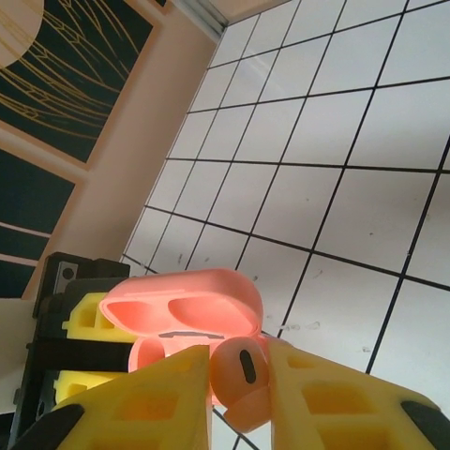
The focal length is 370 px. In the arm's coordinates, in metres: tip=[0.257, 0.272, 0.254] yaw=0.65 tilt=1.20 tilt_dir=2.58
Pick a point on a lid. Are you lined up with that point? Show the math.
Lid: at (209, 302)
Where the gripper would land, going straight down: (239, 365)
Gap right in the picture ≈ -0.010 m
Gap up in the picture ≈ 0.019 m
Picture right, in the arm's axes = (cos(yaw), sin(yaw)) = (cos(0.65), sin(0.65)) = (0.796, 0.605)
Picture up, in the arm's axes = (-sin(yaw), cos(yaw)) = (-0.605, 0.796)
Move = gap right × picture right + gap up × picture up = -0.010 × (0.796, 0.605) + 0.019 × (-0.605, 0.796) = (-0.019, 0.009) m
Target = tip + move = (0.257, 0.272) + (-0.019, 0.009) = (0.238, 0.281) m
Length of the move = √((-0.019)² + 0.009²) = 0.021 m
Lined up (within 0.02 m)? 0.021 ≥ 0.02, so no
